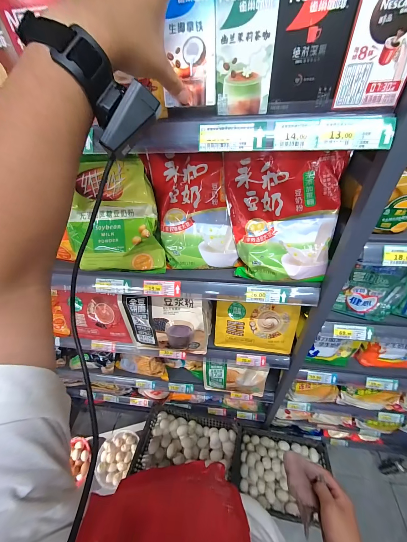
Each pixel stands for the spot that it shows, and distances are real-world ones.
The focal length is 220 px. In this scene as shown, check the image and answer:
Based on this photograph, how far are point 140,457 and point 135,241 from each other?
102.2cm

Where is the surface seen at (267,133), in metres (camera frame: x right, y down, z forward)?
(0.088, -0.191, 0.302)

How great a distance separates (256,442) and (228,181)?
1310 mm

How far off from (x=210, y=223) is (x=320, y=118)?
0.27 m

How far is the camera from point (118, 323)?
0.72m

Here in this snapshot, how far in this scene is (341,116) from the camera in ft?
0.96

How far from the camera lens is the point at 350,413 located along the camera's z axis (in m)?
0.97

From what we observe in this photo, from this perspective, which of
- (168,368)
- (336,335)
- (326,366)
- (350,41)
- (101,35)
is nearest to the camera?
(101,35)

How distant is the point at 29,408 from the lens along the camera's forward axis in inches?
6.57

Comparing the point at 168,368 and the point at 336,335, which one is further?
the point at 168,368

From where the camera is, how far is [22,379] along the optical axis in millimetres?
163

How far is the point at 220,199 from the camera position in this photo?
1.622 ft

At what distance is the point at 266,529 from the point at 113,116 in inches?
25.00

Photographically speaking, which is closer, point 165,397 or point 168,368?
point 168,368

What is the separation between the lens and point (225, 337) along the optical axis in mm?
702

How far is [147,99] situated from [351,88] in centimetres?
26.1

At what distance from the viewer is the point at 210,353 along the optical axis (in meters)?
0.84

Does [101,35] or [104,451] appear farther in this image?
[104,451]

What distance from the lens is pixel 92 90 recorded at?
0.19 meters

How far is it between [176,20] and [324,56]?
18.1 centimetres

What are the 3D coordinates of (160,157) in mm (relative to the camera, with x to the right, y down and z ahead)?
(-86, -229, 440)

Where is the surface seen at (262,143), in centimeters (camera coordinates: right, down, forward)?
(8.2, -17.9, 30.6)

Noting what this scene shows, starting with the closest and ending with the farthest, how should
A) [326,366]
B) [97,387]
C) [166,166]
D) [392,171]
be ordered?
[392,171] → [166,166] → [326,366] → [97,387]
